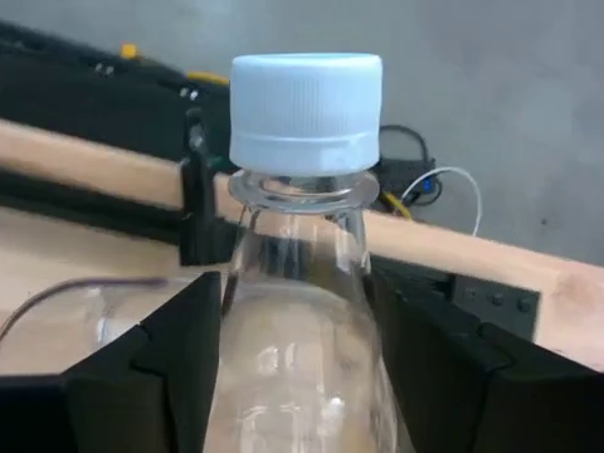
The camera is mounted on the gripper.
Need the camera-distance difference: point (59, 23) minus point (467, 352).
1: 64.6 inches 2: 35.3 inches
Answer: 2: 35.3 inches
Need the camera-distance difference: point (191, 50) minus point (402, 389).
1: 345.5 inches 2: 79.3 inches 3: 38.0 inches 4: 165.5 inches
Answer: 3: 38.0 inches
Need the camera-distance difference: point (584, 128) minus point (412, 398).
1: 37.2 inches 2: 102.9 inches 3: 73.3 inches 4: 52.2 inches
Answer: 4: 52.2 inches
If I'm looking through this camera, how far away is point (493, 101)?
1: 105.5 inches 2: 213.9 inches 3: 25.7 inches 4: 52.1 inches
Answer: 4: 52.1 inches
